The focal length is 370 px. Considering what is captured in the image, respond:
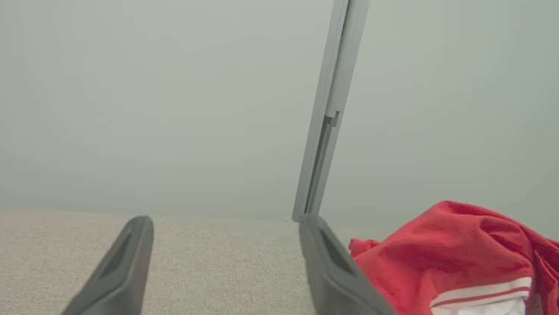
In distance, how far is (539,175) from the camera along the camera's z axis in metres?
0.992

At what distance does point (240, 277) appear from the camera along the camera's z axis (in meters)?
0.361

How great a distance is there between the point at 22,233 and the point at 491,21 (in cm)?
95.3

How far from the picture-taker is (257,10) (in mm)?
720

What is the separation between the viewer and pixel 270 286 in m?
0.355

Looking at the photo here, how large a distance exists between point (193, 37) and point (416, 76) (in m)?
0.478

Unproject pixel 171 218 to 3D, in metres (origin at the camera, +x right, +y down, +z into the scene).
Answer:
(-0.147, 0.083, 0.482)

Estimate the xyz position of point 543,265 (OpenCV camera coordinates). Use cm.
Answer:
(20.4, 8.4, 29.8)

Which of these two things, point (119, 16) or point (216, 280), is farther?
point (119, 16)

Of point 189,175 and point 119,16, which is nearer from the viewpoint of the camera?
point 119,16

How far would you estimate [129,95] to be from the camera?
67.9 centimetres

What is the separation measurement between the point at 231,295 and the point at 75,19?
56.4 centimetres

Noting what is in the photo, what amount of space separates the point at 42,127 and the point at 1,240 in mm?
350

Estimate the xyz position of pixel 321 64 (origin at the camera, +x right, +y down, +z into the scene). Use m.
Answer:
(0.082, -0.185, 0.785)

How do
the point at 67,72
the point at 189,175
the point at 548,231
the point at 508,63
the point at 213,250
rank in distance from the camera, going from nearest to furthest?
the point at 213,250 → the point at 67,72 → the point at 189,175 → the point at 508,63 → the point at 548,231

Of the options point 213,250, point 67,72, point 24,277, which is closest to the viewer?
point 24,277

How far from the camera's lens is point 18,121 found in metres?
0.627

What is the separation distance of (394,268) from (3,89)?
68.9 cm

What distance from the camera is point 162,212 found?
75.0cm

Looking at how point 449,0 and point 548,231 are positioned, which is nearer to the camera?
point 449,0

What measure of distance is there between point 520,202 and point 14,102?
3.856 feet

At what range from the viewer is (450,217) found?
321 mm

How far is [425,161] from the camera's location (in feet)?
2.990
